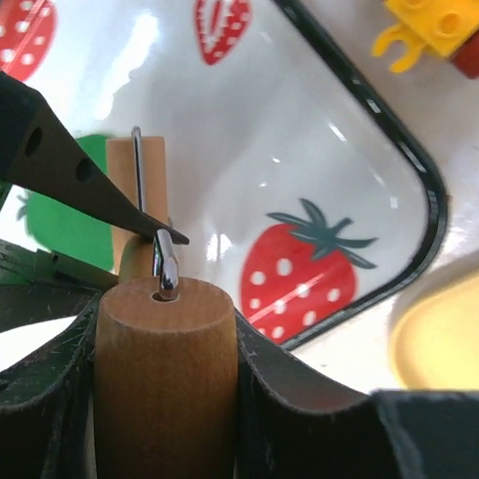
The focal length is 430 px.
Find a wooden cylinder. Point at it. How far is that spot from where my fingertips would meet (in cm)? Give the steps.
Where the fingertips would meet: at (167, 302), depth ≈ 14.9 cm
Wooden cylinder: at (165, 356), depth ≈ 8.3 cm
Forward = object depth - fingertip depth = 8.3 - 14.9 = -6.6 cm
Right of the fingertips ≈ 0.1 cm
Down from the fingertips ≈ 0.2 cm
Straight-line distance = √(forward² + right² + down²) = √((-6.6)² + 0.1² + 0.2²) = 6.6 cm
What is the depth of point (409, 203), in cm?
20.4
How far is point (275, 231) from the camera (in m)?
0.234
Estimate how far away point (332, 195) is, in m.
0.217
